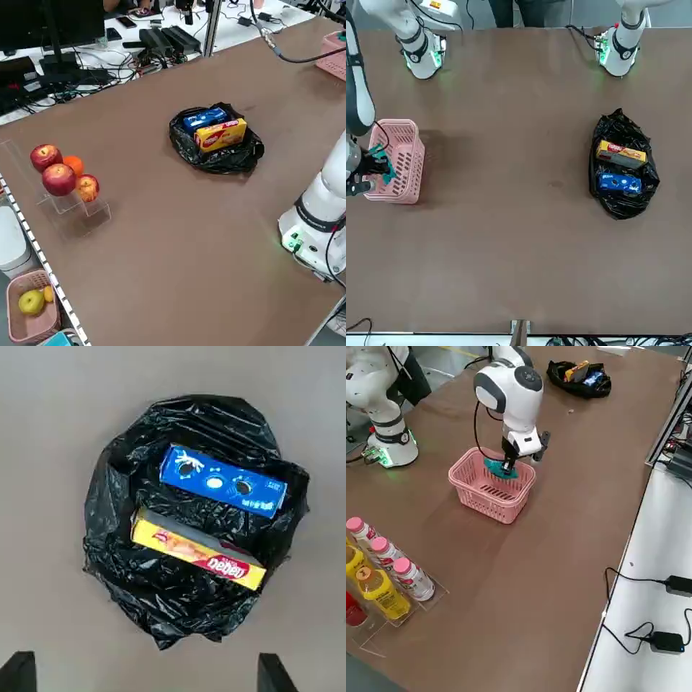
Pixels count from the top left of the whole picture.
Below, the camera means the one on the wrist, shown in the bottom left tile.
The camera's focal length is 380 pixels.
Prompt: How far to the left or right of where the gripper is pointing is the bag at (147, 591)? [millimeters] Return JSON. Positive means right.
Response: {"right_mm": -33}

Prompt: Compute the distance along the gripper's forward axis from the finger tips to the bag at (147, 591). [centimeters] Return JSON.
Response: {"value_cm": 43.3}

